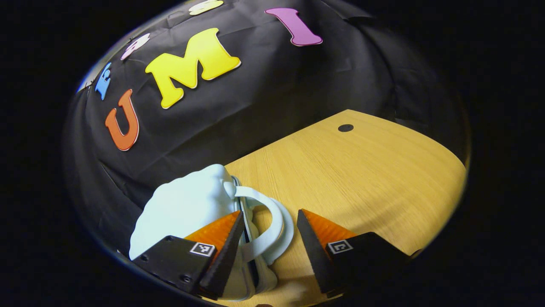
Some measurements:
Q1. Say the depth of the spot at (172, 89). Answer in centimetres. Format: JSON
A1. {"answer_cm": 33.0}

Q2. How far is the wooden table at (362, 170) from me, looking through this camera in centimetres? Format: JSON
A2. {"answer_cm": 23.6}

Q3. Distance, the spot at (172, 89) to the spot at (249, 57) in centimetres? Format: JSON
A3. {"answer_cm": 29.9}

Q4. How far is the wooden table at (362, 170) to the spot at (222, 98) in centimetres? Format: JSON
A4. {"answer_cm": 45.3}

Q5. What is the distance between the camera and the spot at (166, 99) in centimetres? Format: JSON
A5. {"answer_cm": 34.1}

